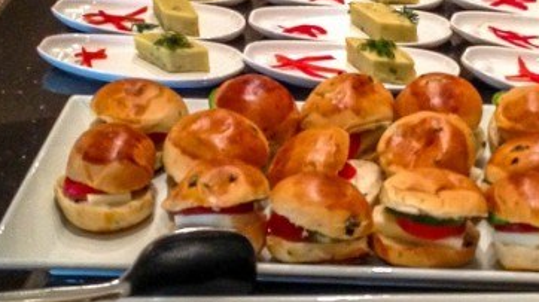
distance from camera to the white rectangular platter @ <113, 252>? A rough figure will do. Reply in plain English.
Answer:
It's 1031 mm away.
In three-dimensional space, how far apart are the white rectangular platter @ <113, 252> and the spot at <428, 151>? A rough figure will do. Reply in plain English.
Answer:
196 mm
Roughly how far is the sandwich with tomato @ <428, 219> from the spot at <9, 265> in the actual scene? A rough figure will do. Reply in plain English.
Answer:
Looks like 242 mm.
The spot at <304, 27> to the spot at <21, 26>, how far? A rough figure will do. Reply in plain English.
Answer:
Just about 210 mm.
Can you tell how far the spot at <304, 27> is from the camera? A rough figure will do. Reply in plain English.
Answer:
Roughly 1298 mm from the viewpoint.
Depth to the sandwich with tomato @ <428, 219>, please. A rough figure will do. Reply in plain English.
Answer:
It's 997 mm away.
